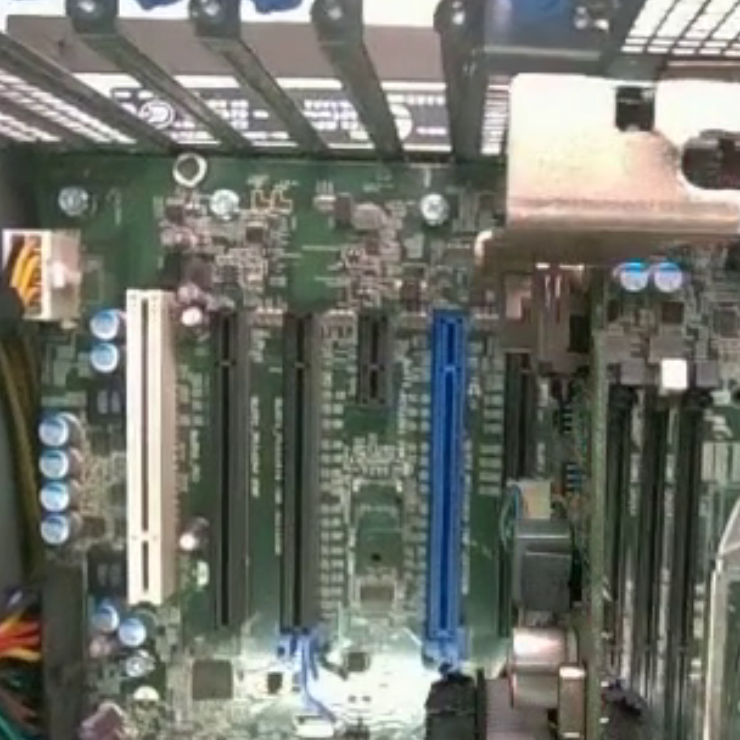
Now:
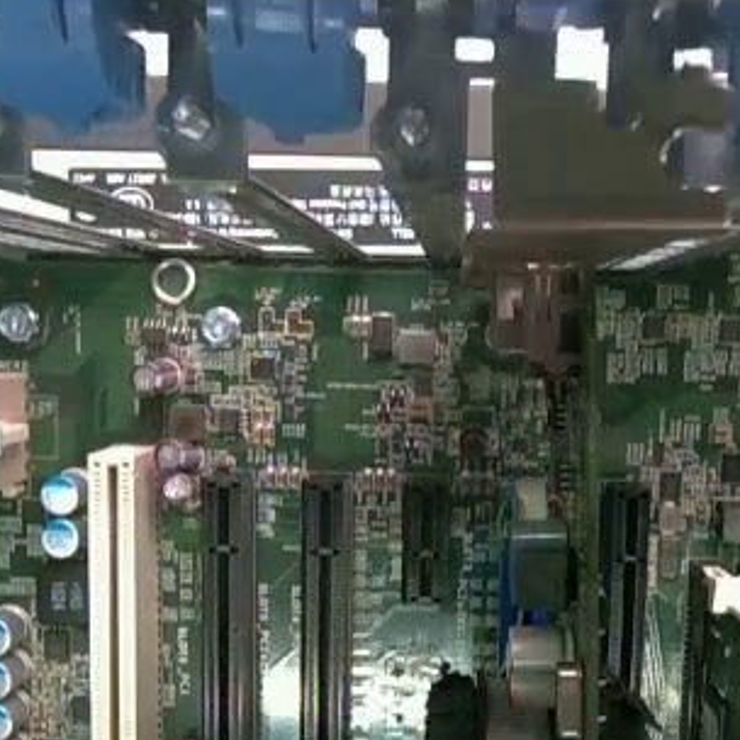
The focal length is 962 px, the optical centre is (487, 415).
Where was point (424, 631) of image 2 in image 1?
[374, 432]
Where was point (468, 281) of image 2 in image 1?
[405, 170]
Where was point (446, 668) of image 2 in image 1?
[391, 461]
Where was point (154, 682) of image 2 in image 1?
[173, 469]
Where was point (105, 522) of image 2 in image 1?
[139, 341]
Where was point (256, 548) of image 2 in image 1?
[250, 368]
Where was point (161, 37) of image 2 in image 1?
out of view
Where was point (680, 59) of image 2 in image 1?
out of view
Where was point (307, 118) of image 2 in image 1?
out of view
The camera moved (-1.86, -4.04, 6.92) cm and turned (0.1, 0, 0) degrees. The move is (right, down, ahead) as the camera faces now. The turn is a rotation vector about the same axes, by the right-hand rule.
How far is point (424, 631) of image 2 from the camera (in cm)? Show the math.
In image 1: (374, 432)
Lens distortion: small
With the camera's turn undone = (374, 432) rotated by (-0.1, 0, 0) degrees = (374, 434)
Shift in y = 434 − 631 = -197 px
Pixels from centre = 434 − 415 = 19 px
Depth = (focal length × move down − pixels from centre × move ahead) ÷ shift = (962 × (-4.04) − 19 × 6.92) ÷ (-197) = (-3886.48 − 131.48) ÷ (-197) = -4017.96 ÷ (-197) = 20.4 cm
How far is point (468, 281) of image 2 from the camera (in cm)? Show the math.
In image 1: (405, 170)
Lens distortion: small
With the camera's turn undone = (405, 170) rotated by (-0.1, 0, 0) degrees = (405, 172)
Shift in y = 172 − 281 = -109 px
Pixels from centre = 172 − 415 = -243 px
Depth = (focal length × move down − pixels from centre × move ahead) ÷ shift = (962 × (-4.04) − (-243) × 6.92) ÷ (-109) = (-3886.48 − (-1681.56)) ÷ (-109) = -2204.92 ÷ (-109) = 20.2 cm
